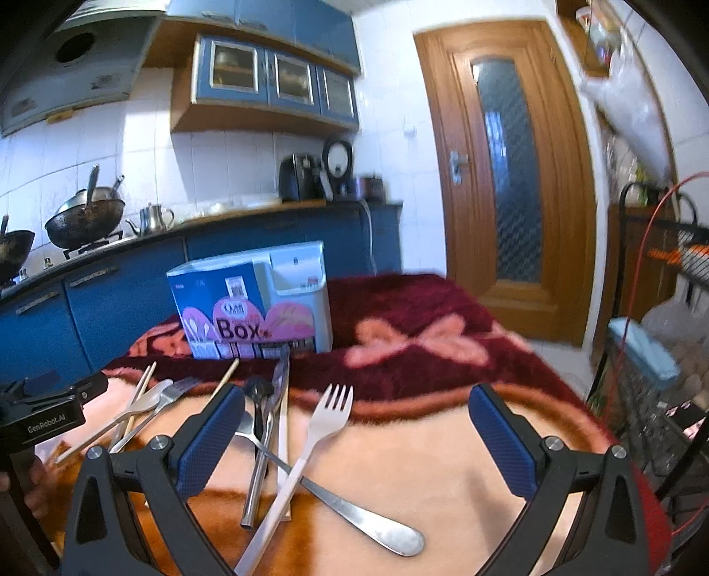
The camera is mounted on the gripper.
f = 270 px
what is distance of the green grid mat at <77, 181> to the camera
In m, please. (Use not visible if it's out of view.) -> not visible
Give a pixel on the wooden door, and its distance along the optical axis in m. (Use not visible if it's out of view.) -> <509, 177>, 1.109 m
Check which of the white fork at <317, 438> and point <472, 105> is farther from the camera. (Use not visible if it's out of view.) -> I'd go with point <472, 105>.
